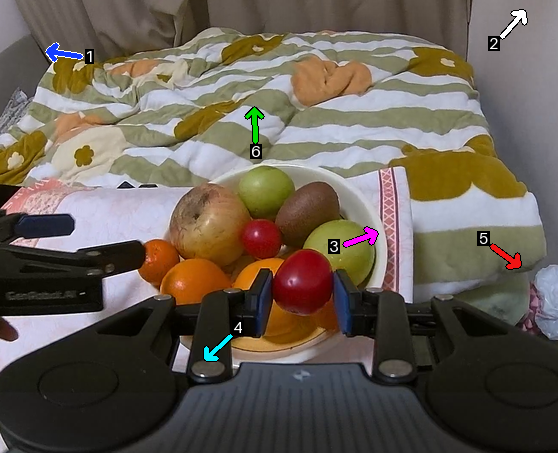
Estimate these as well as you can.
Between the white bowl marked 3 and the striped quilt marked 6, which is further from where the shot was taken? That would be the striped quilt.
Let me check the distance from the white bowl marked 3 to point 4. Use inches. approx 8.1 inches
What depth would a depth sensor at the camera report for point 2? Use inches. 19.4 inches.
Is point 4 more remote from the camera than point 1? no
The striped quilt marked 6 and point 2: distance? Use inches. Close to 29.9 inches.
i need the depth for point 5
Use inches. Its depth is about 14.1 inches.
